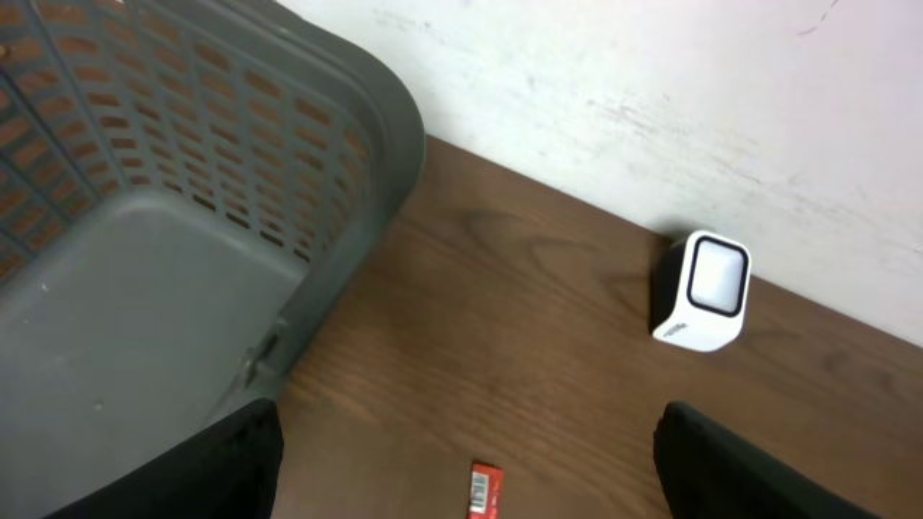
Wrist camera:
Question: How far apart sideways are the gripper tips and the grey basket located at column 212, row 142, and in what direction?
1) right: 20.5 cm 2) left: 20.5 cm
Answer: 2

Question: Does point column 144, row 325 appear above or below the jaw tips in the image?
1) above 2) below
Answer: 1

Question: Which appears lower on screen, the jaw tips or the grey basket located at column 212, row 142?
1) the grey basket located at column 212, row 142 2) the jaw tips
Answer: 2

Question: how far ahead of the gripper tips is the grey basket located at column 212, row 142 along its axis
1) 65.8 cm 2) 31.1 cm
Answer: 2

